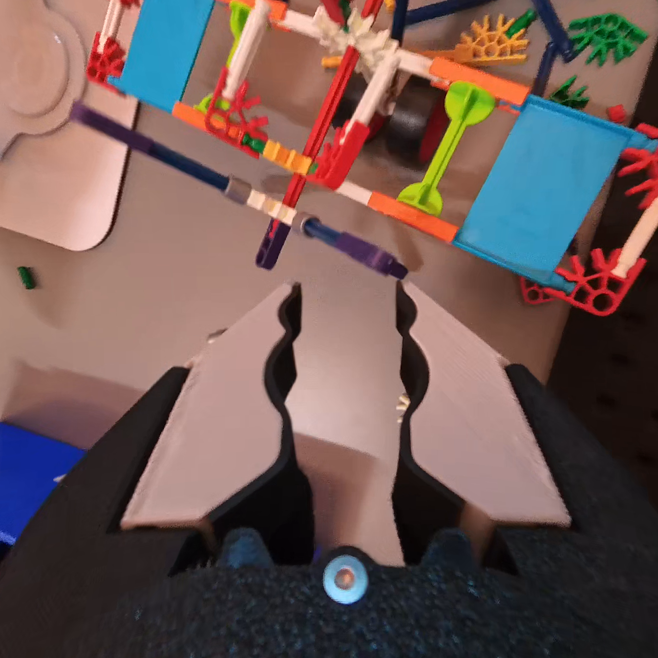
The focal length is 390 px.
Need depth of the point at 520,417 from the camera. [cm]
8cm
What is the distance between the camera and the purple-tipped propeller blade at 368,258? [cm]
16cm
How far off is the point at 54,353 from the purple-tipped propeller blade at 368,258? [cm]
28cm
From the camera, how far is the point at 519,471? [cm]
7cm
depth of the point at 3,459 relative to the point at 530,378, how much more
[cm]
18cm
